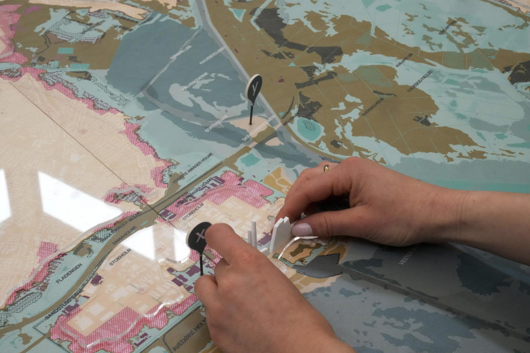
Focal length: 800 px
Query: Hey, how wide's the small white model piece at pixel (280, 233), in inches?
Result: 0.7 inches
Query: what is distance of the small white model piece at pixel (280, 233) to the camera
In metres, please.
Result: 0.718 metres
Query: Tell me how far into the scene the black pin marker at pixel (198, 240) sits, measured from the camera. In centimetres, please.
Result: 68.9 centimetres
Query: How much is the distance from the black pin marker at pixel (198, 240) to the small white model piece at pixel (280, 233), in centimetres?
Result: 7.7 centimetres
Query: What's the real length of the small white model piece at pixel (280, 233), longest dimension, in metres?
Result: 0.034 metres
